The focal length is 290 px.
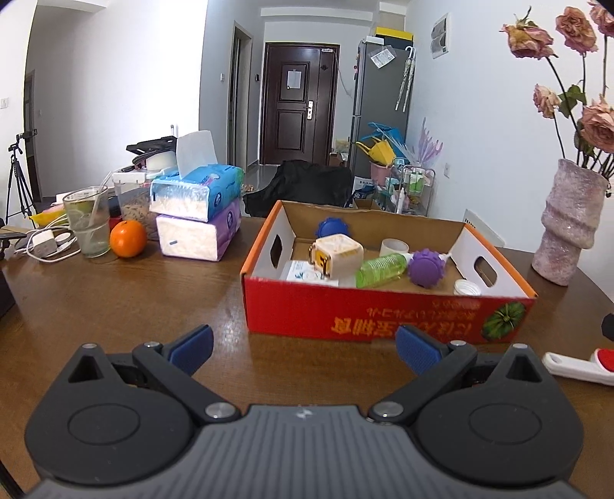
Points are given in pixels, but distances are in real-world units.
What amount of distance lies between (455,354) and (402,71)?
120.84 inches

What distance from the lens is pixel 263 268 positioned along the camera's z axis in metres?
0.31

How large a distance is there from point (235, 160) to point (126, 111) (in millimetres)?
1701

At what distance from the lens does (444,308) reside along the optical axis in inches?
10.11

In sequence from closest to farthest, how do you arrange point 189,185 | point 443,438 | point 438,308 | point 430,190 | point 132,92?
point 443,438 < point 438,308 < point 189,185 < point 430,190 < point 132,92

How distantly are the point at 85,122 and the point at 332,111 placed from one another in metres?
3.54

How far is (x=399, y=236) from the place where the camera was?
1.522ft

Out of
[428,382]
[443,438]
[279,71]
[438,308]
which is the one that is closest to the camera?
[443,438]

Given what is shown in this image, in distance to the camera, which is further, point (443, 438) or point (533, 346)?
point (533, 346)

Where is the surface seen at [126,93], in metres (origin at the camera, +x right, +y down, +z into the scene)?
(-1.827, -1.650, 2.145)

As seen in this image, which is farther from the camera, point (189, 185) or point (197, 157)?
point (197, 157)

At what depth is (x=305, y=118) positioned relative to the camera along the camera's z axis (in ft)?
13.79

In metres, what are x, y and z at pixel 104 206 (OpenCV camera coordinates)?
(-0.334, -0.082, 0.386)

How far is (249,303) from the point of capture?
0.27m

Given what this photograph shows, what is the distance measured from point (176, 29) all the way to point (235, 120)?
1686 mm

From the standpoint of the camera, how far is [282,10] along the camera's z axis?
315.6 centimetres

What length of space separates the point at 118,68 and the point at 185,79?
0.90 meters

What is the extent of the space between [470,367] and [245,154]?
405.8cm

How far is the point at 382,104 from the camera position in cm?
254.1

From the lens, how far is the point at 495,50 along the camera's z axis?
0.91 metres

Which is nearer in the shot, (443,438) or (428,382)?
(443,438)

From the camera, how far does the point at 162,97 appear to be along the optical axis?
218.3 centimetres

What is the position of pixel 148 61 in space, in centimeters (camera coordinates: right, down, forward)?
(-152.8, -188.0, 199.6)
